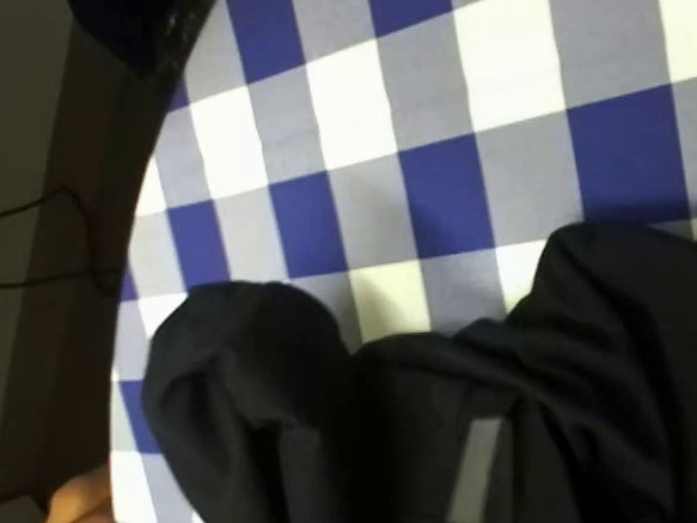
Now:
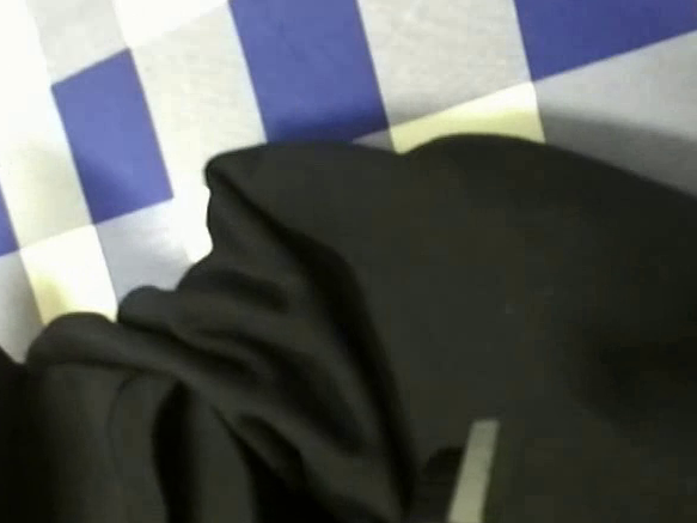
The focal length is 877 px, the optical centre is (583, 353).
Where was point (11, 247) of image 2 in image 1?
[341, 267]
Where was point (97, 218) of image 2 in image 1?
[423, 254]
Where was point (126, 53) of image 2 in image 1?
[470, 136]
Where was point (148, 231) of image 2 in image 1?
[469, 269]
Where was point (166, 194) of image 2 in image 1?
[489, 244]
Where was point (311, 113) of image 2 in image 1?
[624, 200]
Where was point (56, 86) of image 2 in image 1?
[402, 153]
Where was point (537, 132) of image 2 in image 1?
out of view
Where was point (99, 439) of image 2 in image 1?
[445, 429]
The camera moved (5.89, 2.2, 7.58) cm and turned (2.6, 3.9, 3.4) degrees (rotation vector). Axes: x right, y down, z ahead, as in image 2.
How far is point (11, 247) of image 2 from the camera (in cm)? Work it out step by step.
Same point in image 1: (341, 267)
Lens distortion: small
Without the rotation = (341, 267) rotated by (-2.6, -3.9, -3.4) degrees = (273, 322)
Disparity in x = 273 - 11 = 262 px
Pixels from centre = 273 - 583 = -310 px
Depth = (focal length × move right - pixels from centre × move ahead) / disparity = (877 × 5.89 - (-310) × 7.58) / 262 = (5165.53 - (-2349.8)) / 262 = 7515.33 / 262 = 28.7 cm
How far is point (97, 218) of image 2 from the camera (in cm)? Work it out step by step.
Same point in image 1: (423, 254)
Lens distortion: small
Without the rotation = (423, 254) rotated by (-2.6, -3.9, -3.4) degrees = (357, 304)
Disparity in x = 357 - 97 = 260 px
Pixels from centre = 357 - 583 = -226 px
Depth = (focal length × move right - pixels from centre × move ahead) / disparity = (877 × 5.89 - (-226) × 7.58) / 260 = (5165.53 - (-1713.08)) / 260 = 6878.61 / 260 = 26.5 cm
